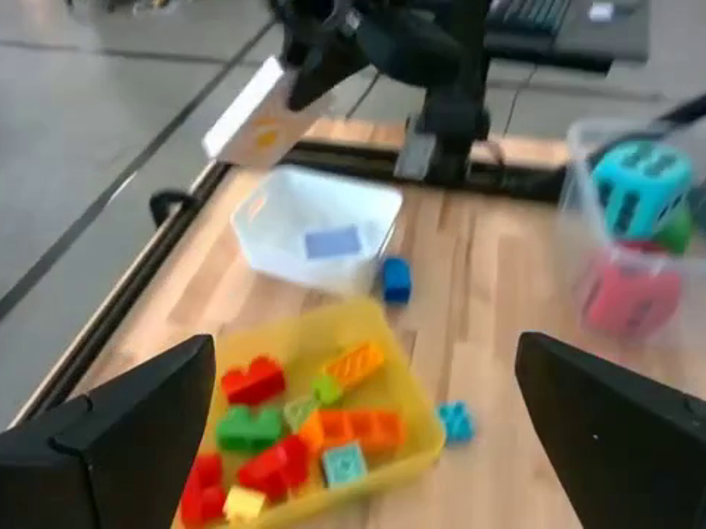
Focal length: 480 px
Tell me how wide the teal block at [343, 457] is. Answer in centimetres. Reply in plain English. The real-world width of the teal block at [343, 457] is close to 3.8 cm.
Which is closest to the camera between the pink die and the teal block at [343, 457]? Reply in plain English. Of the pink die and the teal block at [343, 457], the shallower in depth is the teal block.
